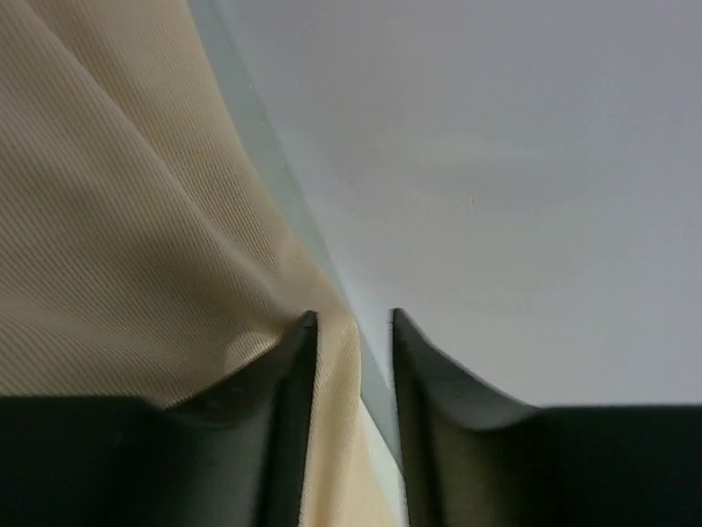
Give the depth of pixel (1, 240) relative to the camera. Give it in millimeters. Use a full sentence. Pixel (1, 240) sits 88 mm from the camera.
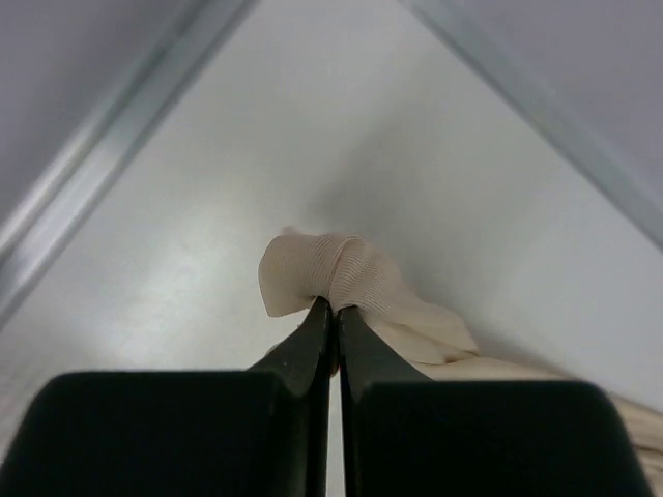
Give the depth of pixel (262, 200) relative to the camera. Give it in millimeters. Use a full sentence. Pixel (262, 200) sits 297 mm from the camera.
